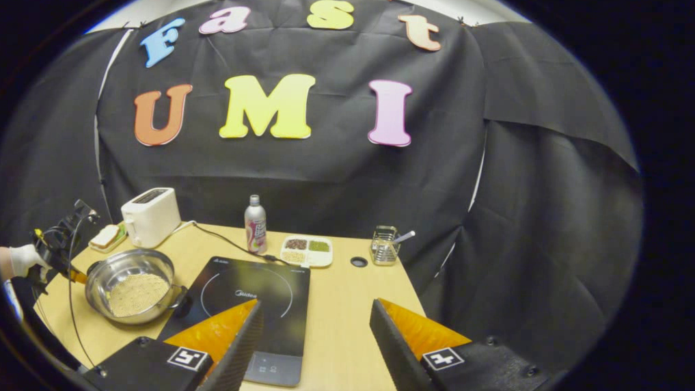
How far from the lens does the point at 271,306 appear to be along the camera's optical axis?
36.5 centimetres

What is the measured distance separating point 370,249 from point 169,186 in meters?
0.88

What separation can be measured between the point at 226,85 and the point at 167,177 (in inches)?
20.18

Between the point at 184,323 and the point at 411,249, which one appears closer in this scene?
the point at 184,323

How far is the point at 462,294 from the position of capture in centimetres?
80.3

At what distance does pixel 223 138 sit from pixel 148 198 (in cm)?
38.3

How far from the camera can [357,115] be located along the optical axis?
784 millimetres

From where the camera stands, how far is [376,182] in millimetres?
849

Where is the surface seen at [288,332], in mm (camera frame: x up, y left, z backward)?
(-271, 96, -307)

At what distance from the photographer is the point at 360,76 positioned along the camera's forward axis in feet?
2.47

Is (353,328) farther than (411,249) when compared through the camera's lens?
No

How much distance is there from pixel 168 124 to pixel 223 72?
1.114 ft

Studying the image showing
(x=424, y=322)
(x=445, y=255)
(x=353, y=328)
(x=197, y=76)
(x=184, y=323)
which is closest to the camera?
(x=424, y=322)

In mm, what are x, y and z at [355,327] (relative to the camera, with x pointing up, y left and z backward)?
(-306, -27, -381)

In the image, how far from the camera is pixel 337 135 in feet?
2.60

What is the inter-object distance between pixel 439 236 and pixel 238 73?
1.16 meters

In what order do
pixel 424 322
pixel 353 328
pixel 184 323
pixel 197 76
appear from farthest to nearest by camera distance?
1. pixel 197 76
2. pixel 353 328
3. pixel 184 323
4. pixel 424 322

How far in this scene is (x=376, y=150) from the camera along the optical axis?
0.81 metres

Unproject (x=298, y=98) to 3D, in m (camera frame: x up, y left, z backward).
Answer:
(0.423, 0.170, -0.754)

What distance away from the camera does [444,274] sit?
37.94 inches

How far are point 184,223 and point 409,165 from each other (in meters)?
0.93

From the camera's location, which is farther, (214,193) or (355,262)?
(214,193)

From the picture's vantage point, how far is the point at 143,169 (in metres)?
0.68
